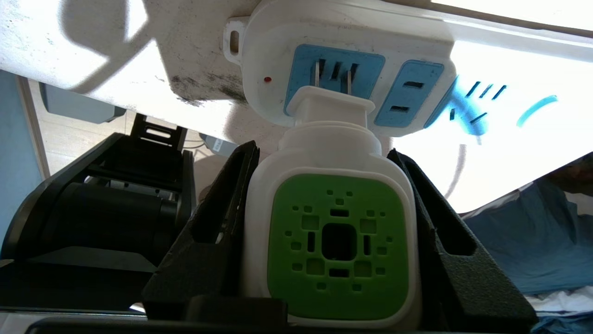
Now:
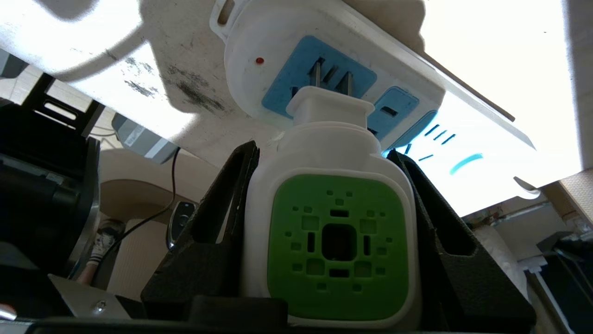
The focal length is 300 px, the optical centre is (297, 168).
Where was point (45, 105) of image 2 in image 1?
[147, 130]
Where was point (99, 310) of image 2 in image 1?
hidden
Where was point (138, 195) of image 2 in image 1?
hidden
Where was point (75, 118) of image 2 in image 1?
[169, 136]
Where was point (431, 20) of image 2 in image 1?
out of view
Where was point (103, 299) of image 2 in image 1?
hidden
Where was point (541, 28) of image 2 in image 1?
out of view
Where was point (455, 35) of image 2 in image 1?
out of view
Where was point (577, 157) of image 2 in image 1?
out of view
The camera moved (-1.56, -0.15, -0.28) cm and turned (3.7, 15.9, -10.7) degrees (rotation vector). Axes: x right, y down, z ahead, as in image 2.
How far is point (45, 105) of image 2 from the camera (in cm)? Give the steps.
Same point in image 1: (147, 130)
Lens distortion: small
Without the rotation = (147, 130) rotated by (-3.7, -15.9, 10.7) degrees = (36, 103)
Shift in x = 36 - 45 = -9 px, too small to triangulate
Depth ≈ 54.1 cm
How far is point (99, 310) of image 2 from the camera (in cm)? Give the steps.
Same point in image 1: hidden, so can't triangulate
Depth ≈ 27.9 cm
